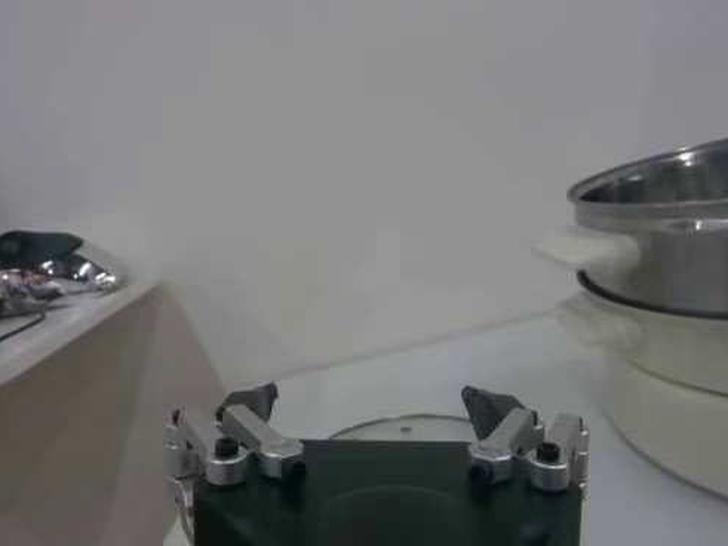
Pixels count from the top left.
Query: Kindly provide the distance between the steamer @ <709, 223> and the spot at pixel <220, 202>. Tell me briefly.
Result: roughly 23.3 inches
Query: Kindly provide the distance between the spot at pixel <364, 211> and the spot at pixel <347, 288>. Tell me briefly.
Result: roughly 4.6 inches
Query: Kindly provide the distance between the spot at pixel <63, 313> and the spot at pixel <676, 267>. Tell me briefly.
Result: roughly 24.7 inches
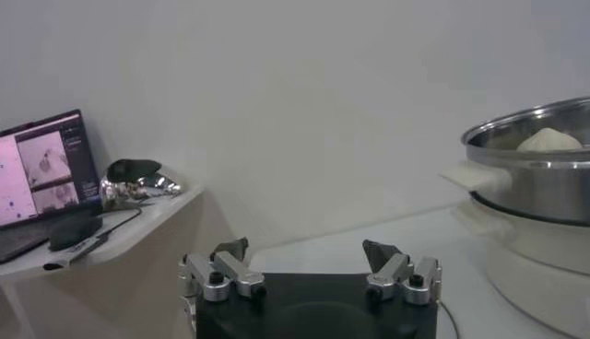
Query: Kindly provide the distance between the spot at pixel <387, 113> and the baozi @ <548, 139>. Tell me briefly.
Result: roughly 12.9 inches
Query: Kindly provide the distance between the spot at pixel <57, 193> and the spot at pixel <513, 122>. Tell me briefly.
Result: roughly 39.6 inches
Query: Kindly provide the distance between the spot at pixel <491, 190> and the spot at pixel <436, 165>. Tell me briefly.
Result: roughly 14.7 inches
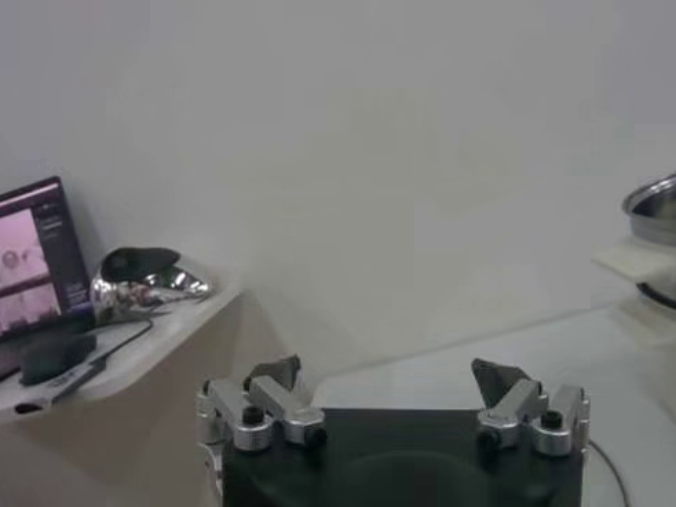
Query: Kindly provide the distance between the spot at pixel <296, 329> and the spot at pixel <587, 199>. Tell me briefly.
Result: roughly 20.1 inches
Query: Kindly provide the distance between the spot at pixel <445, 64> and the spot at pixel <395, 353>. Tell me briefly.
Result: roughly 18.1 inches
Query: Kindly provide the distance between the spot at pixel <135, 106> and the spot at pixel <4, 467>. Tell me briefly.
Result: roughly 32.6 inches
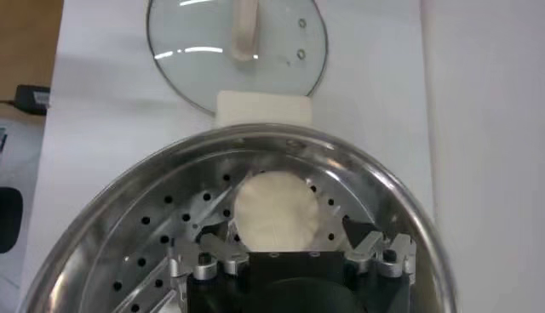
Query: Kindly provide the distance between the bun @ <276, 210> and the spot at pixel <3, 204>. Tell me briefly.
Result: roughly 35.0 inches
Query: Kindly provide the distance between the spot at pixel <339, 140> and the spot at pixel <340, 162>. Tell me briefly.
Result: roughly 1.0 inches
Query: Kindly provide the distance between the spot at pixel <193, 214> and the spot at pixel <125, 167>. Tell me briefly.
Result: roughly 7.5 inches
